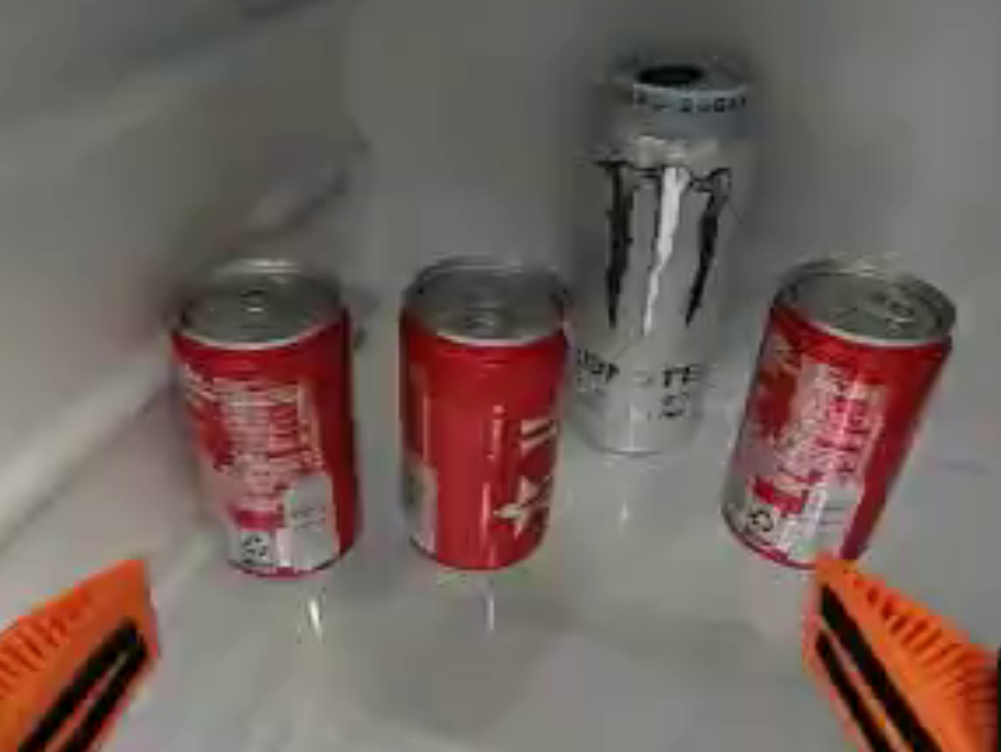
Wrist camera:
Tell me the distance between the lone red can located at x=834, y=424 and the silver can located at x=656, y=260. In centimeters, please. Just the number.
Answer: 8.6
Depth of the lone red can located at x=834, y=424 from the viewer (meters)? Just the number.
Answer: 0.274
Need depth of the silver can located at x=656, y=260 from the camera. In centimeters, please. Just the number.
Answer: 30.8
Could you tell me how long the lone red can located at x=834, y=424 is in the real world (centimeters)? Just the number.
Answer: 11.1
